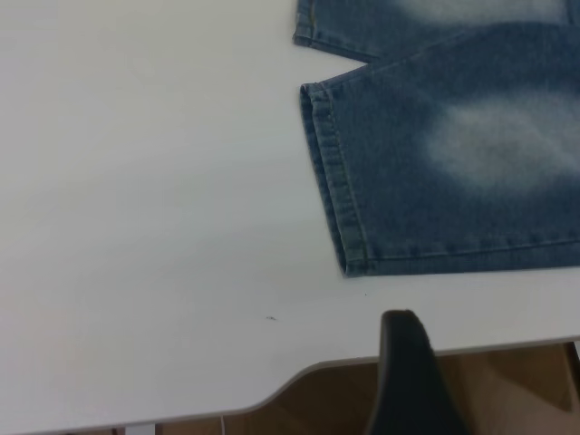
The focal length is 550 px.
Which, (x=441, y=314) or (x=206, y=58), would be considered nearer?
(x=441, y=314)

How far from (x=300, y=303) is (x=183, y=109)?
0.217 metres

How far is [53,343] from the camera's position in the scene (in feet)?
1.272

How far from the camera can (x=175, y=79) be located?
0.513 metres

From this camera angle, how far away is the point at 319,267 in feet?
1.312

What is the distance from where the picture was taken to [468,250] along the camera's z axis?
0.391 meters

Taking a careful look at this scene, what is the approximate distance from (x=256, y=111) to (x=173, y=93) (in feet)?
0.264

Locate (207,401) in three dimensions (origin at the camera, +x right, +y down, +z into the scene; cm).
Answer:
(-5.8, 11.5, 36.2)

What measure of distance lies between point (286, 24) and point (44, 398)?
1.249ft

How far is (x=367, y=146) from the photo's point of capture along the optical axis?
0.439 metres

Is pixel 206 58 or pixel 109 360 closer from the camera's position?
pixel 109 360

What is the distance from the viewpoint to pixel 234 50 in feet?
1.727

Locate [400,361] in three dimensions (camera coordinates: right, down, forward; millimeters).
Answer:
(19, 25, 101)

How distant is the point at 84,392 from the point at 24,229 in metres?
0.146

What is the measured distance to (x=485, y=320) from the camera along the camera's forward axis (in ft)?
1.210

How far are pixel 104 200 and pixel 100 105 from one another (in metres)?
0.104

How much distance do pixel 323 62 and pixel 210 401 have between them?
0.999ft

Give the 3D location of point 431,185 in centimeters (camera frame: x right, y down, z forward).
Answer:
(10.0, -2.9, 41.4)

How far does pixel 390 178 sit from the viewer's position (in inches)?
16.56

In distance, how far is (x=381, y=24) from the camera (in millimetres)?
502
